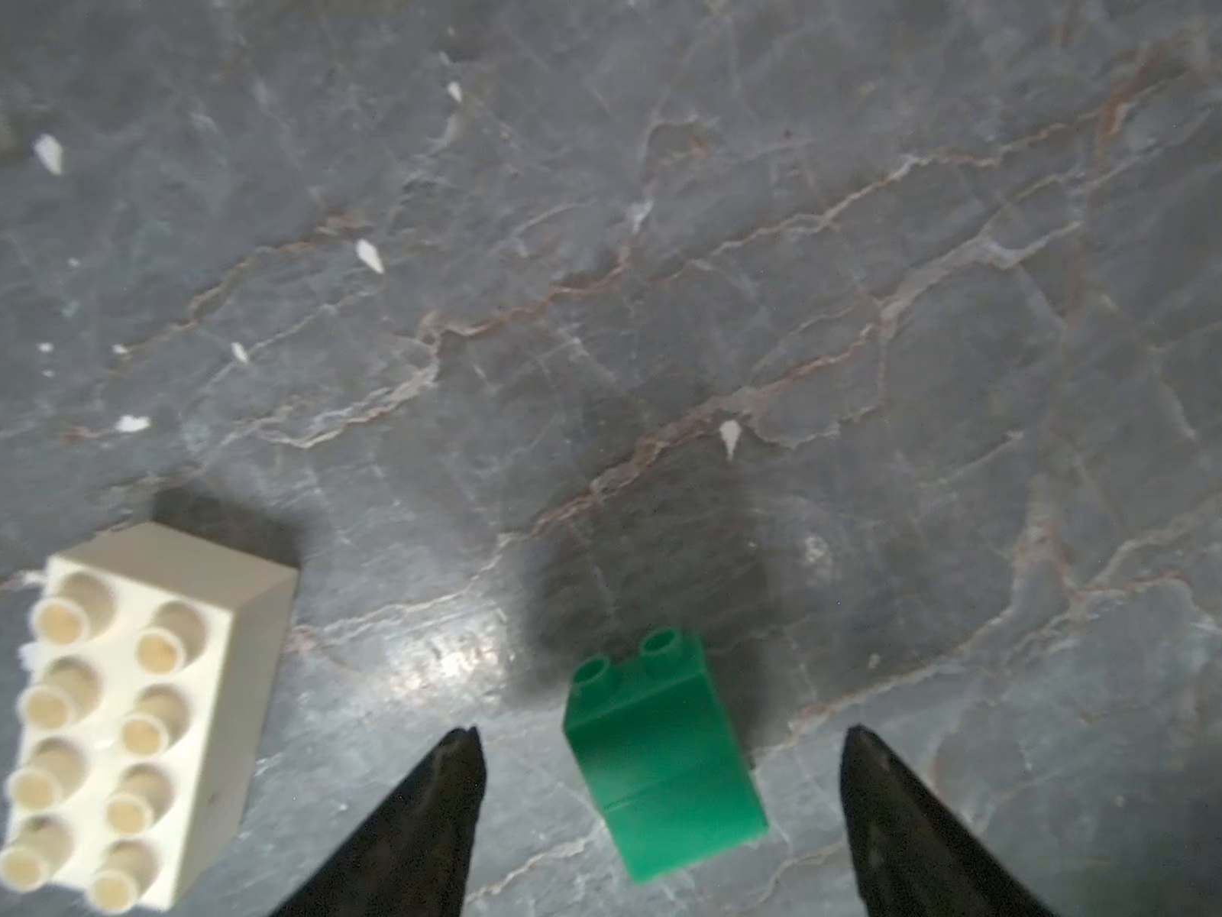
Looking through the camera, the small green brick is about 101 mm away.
A gripper closing on the small green brick needs an opening of about 30 mm.
